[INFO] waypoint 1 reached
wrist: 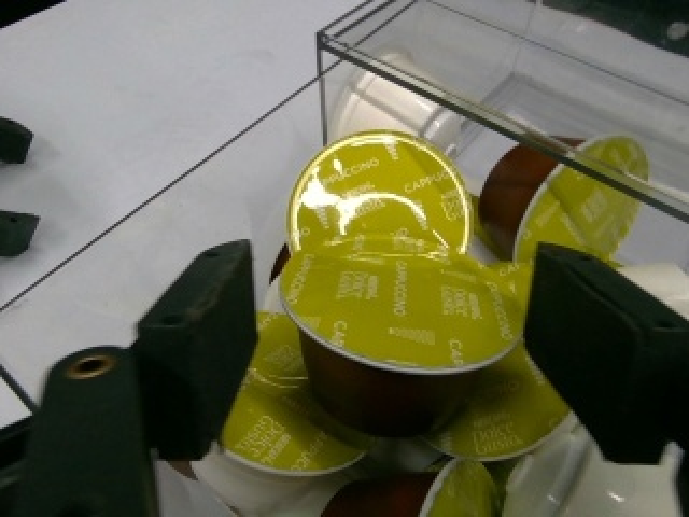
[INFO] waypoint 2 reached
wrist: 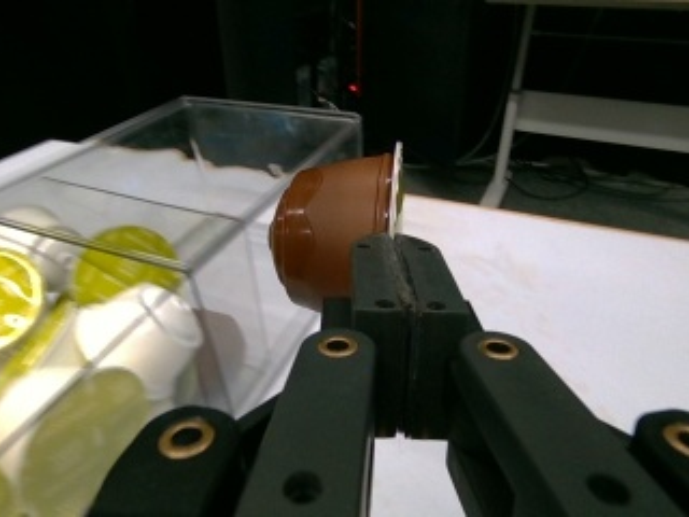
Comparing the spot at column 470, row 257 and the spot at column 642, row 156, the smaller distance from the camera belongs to the spot at column 470, row 257.
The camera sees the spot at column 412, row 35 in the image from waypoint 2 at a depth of 61.0 in.
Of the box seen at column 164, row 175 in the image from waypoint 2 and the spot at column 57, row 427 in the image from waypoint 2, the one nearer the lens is the spot at column 57, row 427 in the image from waypoint 2.
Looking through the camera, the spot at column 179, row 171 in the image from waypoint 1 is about 10.4 in away.
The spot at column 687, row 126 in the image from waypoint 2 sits 61.6 in from the camera.
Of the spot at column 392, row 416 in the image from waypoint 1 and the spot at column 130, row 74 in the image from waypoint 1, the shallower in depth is the spot at column 392, row 416 in the image from waypoint 1.
